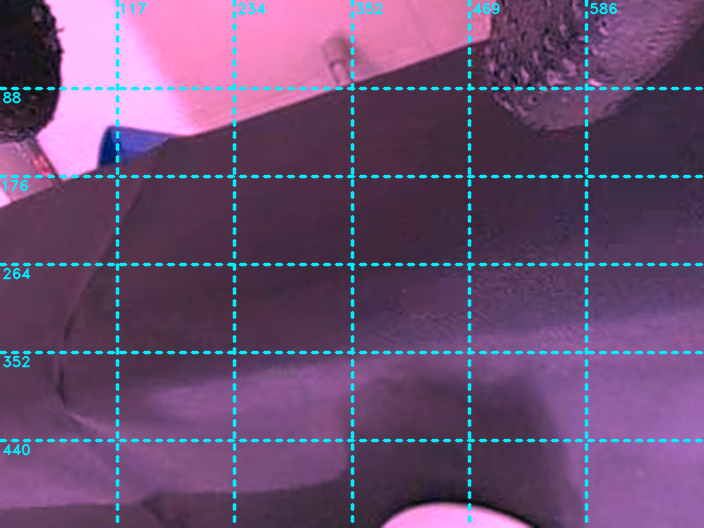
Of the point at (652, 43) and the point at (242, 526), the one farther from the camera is the point at (242, 526).
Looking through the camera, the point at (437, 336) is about 21.5 centimeters away.
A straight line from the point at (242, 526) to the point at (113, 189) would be 14.0 centimeters long.
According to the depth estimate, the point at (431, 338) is 21.6 centimeters from the camera.
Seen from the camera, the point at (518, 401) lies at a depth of 21.6 centimeters.
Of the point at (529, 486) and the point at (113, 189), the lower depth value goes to the point at (529, 486).
